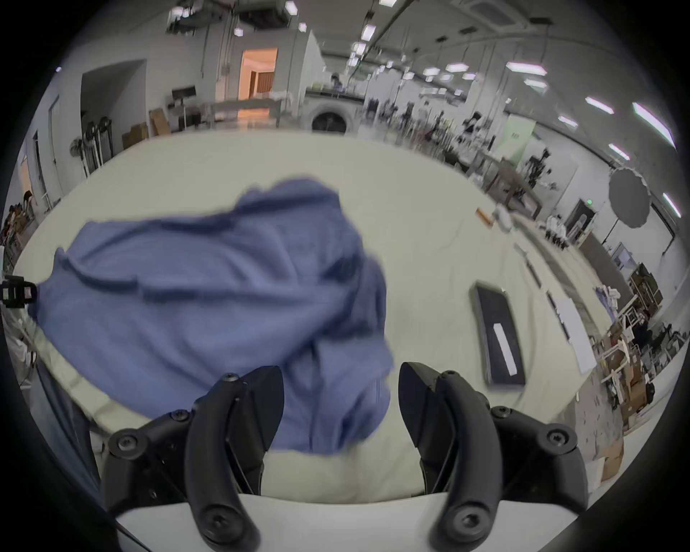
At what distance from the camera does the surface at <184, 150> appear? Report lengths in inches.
20.7
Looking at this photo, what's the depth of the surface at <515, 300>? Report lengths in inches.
11.6
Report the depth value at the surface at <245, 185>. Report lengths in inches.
14.4
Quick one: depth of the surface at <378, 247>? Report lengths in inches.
12.2
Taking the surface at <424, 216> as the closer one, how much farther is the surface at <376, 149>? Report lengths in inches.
14.3
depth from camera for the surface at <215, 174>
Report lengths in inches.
15.4
